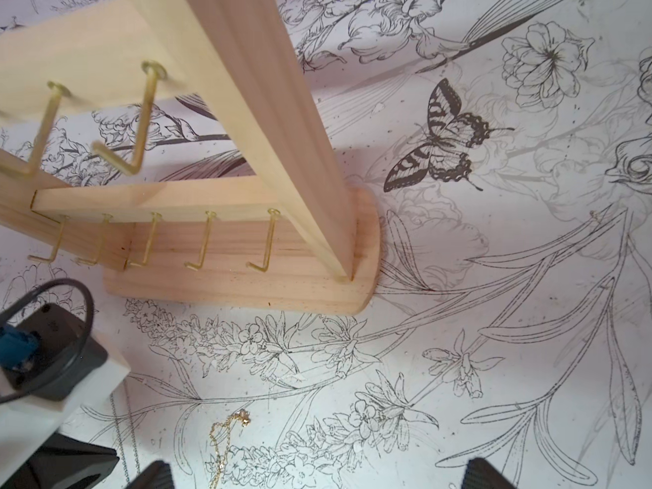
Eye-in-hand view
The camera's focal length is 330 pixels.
Query: If arms enter from the left and right edges of the photo and the nearer arm always does the grasp, should the left arm take the light wooden ladder-like rack seen at (46, 70)?
Result: yes
Query: If the photo were flipped vertically, which side would the gold hook seen at (154, 70) be on, right or left?
Result: left
Query: If the gripper swept sideways toward the gold hook seen at (154, 70), which of its sides, right or left, would the gripper reach first, as seen from the camera?
Result: right
